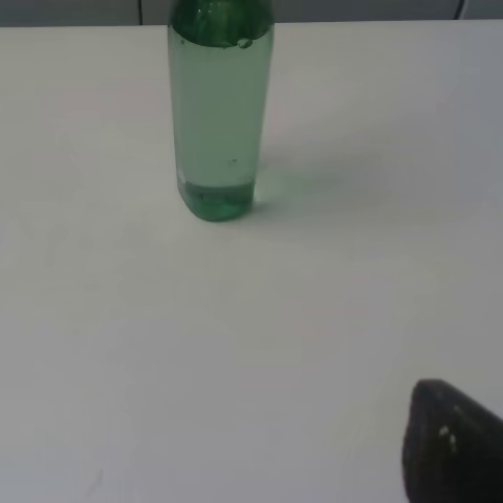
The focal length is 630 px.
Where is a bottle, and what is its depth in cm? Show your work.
Pixel: (219, 110)
Edges: (172, 111), (264, 111)
Size in pixels = 264 - 172 = 92 px
Actual size ≈ 6.3 cm
Distance from the camera = focal length · actual size / size in pixels = 630 · 6.3 / 92 = 43.1 cm
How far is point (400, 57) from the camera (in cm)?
63.8
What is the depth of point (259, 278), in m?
0.468
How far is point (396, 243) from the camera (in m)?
0.491
